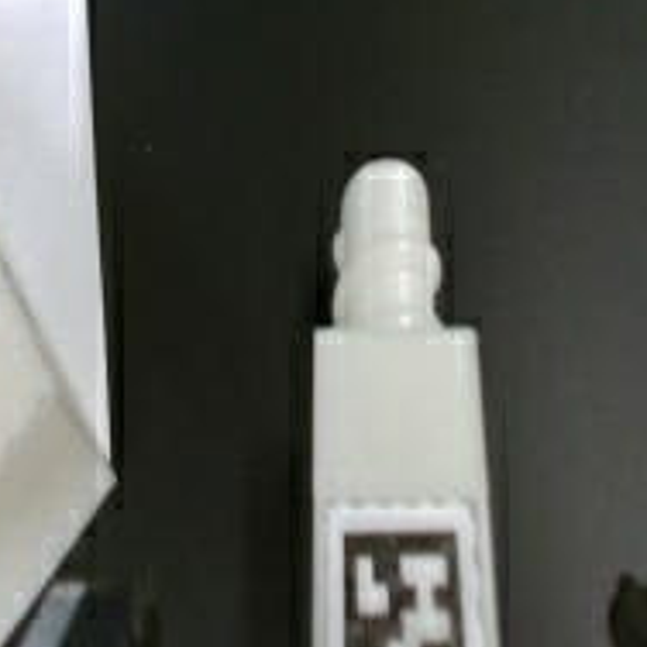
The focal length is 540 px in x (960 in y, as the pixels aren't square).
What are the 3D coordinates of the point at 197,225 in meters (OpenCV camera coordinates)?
(-0.032, -0.014, 0.142)

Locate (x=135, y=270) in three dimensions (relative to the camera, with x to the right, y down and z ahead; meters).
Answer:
(-0.047, -0.007, 0.139)

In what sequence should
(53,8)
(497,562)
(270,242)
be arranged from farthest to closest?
(53,8) → (270,242) → (497,562)

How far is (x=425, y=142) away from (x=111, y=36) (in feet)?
0.295

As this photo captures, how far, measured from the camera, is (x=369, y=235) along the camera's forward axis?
0.109 metres

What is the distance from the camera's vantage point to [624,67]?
15.2 cm

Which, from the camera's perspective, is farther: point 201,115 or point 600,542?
point 201,115

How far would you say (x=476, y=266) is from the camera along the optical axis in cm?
13.7

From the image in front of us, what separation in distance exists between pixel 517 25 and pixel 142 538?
0.127 metres

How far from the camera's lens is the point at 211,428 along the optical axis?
0.417ft

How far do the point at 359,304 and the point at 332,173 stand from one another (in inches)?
1.73

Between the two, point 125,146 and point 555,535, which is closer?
point 555,535

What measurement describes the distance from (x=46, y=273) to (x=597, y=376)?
5.33 inches

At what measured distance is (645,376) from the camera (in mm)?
128

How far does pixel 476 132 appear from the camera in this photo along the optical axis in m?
0.148

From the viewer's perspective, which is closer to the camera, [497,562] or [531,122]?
[497,562]

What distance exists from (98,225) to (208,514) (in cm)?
5.4

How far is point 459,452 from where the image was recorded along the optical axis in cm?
9.1

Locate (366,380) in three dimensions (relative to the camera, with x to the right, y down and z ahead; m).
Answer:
(0.008, 0.006, 0.095)

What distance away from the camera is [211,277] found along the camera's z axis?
0.452 ft

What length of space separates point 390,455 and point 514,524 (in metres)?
0.044

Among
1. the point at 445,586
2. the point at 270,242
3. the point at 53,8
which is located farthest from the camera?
the point at 53,8

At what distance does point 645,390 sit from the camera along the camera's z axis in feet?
0.417
